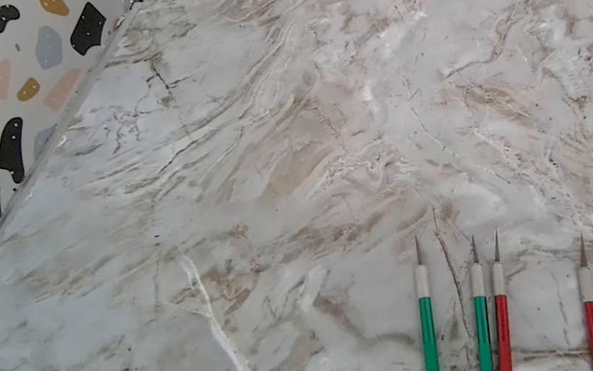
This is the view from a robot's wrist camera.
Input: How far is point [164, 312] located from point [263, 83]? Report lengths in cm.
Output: 19.3 cm
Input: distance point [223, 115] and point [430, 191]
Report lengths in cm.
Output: 19.0 cm
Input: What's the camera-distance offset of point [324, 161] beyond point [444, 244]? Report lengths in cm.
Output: 6.5 cm
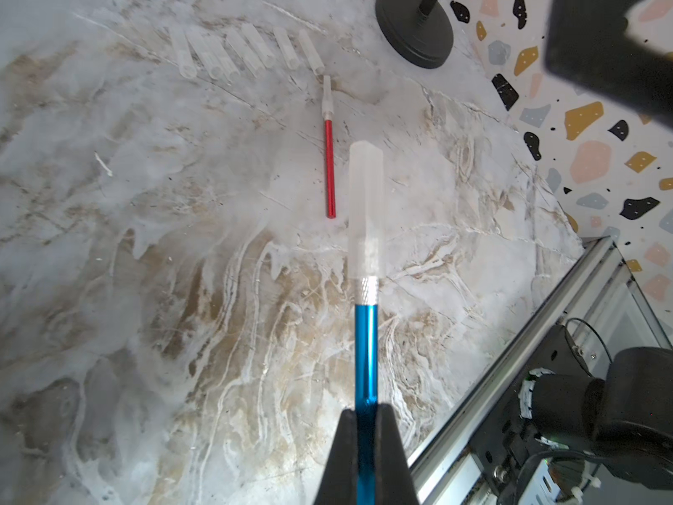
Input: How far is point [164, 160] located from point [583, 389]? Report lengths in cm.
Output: 40.2 cm
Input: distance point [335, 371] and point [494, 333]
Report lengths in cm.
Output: 19.1 cm
